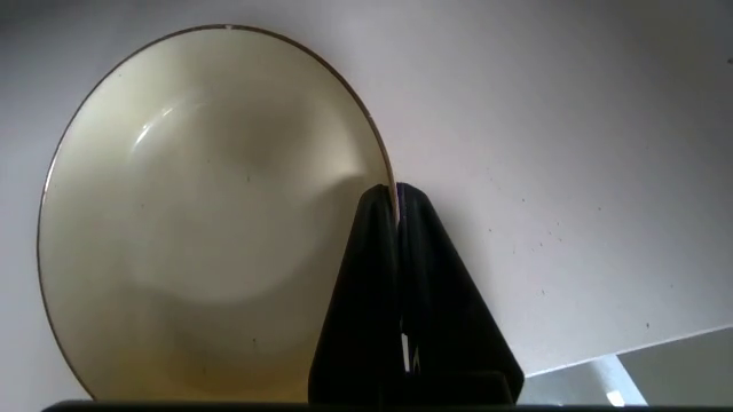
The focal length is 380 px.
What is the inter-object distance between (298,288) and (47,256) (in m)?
0.11

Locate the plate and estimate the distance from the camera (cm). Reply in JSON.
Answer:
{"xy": [207, 218], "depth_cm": 19.0}

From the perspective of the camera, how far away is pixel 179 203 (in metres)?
0.19

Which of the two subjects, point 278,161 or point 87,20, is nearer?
point 278,161

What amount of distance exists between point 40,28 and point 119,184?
164 mm

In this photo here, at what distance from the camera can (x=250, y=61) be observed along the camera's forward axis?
6.48 inches

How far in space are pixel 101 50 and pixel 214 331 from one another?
192 mm

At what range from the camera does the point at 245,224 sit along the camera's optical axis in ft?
0.62

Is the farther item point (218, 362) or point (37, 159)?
point (37, 159)

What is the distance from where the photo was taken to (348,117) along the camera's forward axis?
0.533ft

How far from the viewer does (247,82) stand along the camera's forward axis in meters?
0.17

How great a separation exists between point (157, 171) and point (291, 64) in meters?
0.09

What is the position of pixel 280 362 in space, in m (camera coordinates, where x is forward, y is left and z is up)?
(0.170, 0.039, -0.071)

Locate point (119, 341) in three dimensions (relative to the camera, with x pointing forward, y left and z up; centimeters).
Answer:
(17.0, 11.2, -6.2)

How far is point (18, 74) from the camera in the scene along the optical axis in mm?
248

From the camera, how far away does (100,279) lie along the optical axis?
17.5 cm

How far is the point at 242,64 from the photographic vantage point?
167 mm
